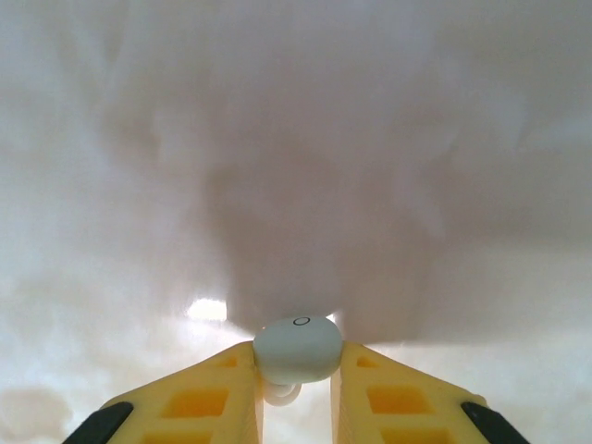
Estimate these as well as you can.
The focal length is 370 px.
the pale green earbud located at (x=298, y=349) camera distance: 8.4 centimeters.
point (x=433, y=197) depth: 8.2 centimeters.
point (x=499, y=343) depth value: 9.5 centimeters.
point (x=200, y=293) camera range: 9.7 centimeters.
